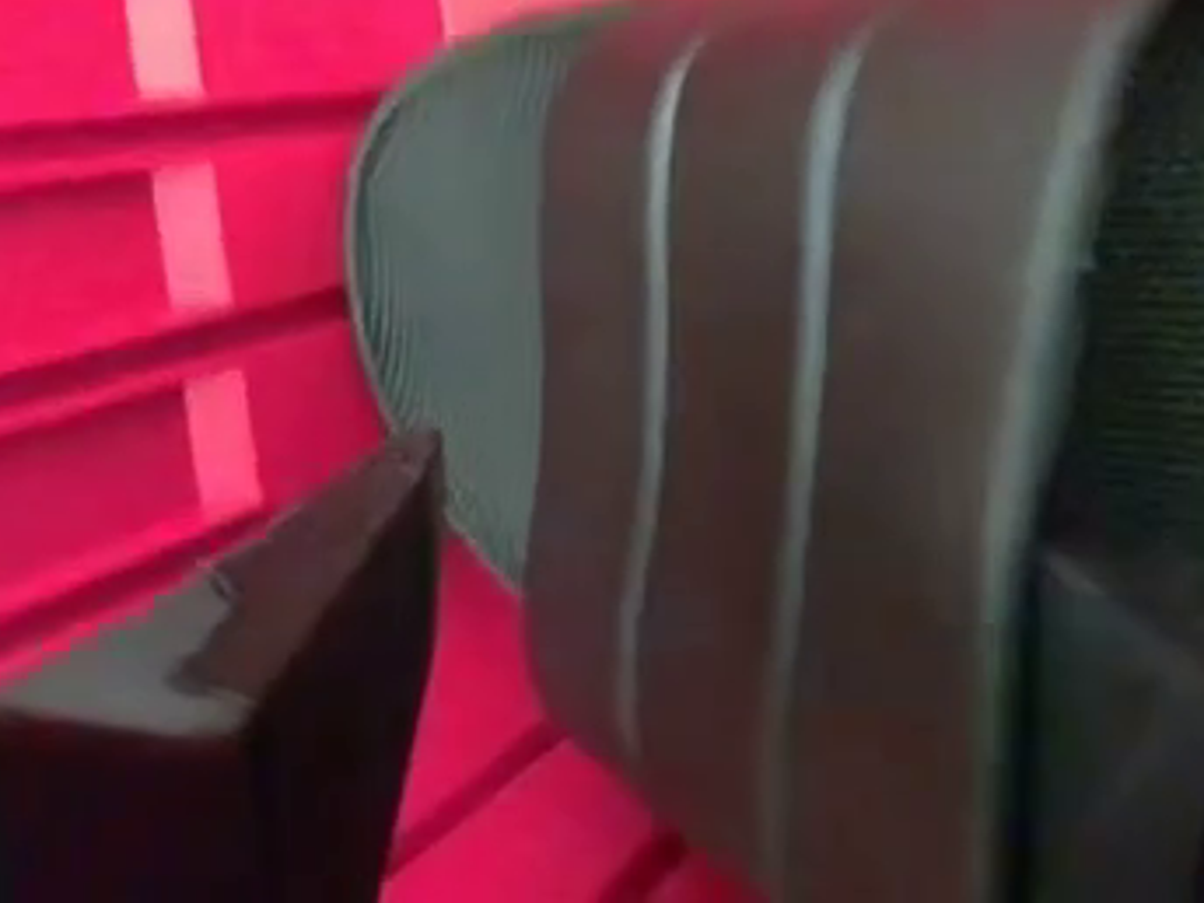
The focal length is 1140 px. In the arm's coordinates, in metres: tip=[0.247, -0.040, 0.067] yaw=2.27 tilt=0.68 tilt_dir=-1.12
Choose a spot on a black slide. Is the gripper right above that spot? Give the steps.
Black slide: at (831, 344)
Spot straight below the gripper: (684, 466)
Gap right in the image: about 0.016 m
Gap up in the image: about 0.016 m
Image right, in the arm's axes = (cos(yaw), sin(yaw)) = (cos(2.27), sin(2.27)) = (-0.644, 0.765)
Image up, in the arm's axes = (-sin(yaw), cos(yaw)) = (-0.765, -0.644)
Move = gap right * image right + gap up * image up = 0.016 * (-0.644, 0.765) + 0.016 * (-0.765, -0.644) = (-0.023, 0.002) m
New position = tip + move = (0.247, -0.040) + (-0.023, 0.002) = (0.224, -0.038) m
Distance to move = sqrt((-0.023)^2 + 0.002^2) = 0.023 m
Lined up (within 0.02 m)? 0.023 >= 0.02, so no
